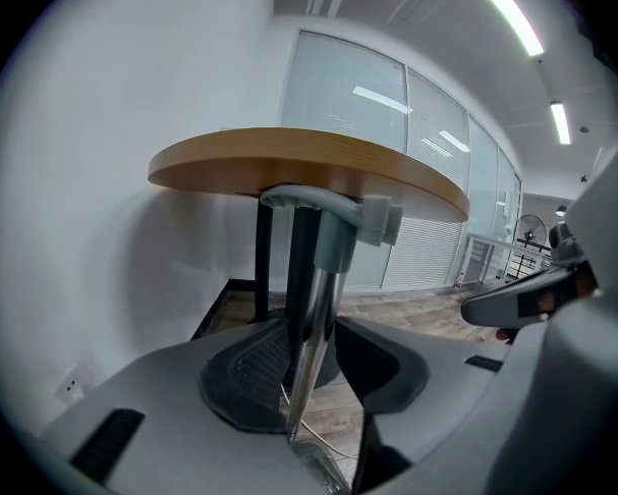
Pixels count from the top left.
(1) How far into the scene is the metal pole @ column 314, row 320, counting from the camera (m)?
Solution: 0.08m.
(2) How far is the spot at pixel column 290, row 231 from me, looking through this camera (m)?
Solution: 1.11m.
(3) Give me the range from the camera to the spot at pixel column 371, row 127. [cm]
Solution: 98cm.
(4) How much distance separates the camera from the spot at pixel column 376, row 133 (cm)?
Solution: 100cm.
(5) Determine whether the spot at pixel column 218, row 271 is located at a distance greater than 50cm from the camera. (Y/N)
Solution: Y.
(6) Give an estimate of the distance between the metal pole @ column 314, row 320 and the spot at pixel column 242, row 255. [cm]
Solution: 114cm.
